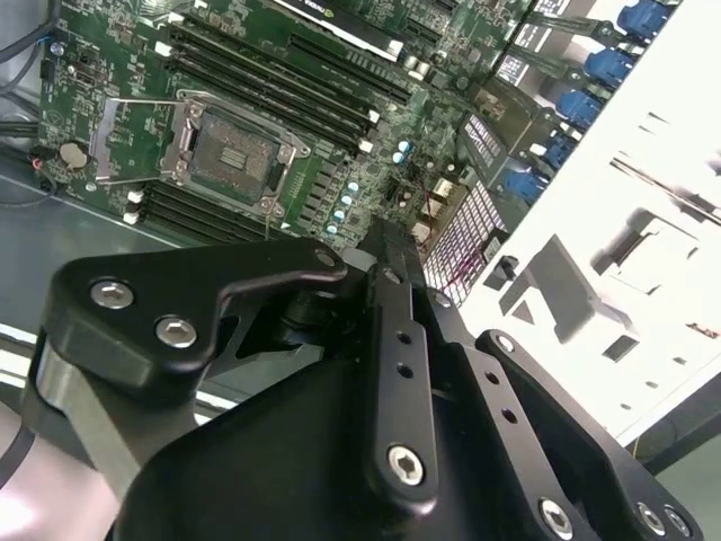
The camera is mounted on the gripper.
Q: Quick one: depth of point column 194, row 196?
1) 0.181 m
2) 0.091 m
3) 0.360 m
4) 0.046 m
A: 3
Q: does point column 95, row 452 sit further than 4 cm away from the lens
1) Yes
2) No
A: 1
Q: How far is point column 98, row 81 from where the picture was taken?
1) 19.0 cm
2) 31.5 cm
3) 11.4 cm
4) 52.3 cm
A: 2
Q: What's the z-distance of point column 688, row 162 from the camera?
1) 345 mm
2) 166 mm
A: 1
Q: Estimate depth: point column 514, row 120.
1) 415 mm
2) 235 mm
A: 2
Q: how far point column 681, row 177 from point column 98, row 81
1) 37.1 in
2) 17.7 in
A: 2
